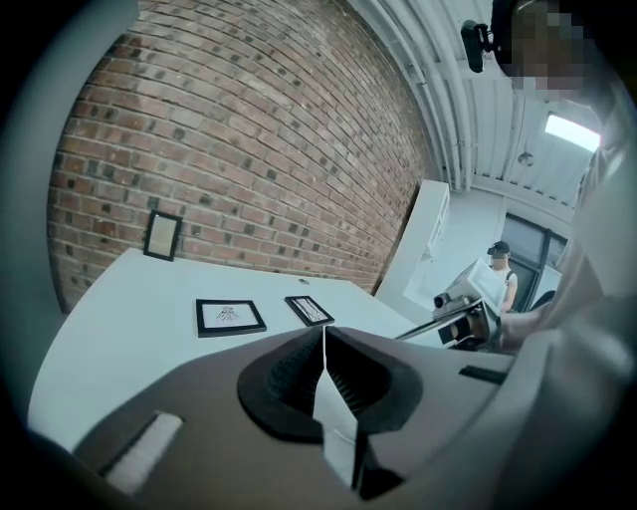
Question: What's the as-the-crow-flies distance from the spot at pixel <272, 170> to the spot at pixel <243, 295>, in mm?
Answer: 474mm.

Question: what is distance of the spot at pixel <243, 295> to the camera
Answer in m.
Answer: 0.430m.

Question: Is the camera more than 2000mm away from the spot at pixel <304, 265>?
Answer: No.

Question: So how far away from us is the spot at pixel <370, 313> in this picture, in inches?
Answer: 26.8in.

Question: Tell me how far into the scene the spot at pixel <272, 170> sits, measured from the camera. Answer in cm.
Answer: 53.9cm.

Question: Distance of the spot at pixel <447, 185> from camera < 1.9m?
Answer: Yes.

